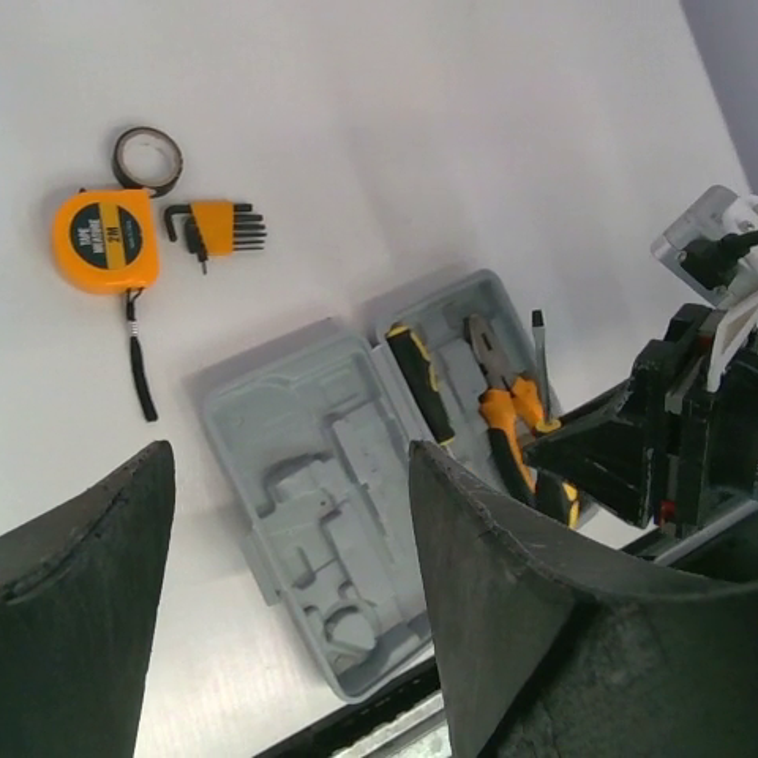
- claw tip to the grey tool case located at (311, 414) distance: 246 mm.
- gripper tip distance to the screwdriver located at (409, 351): 271 mm.
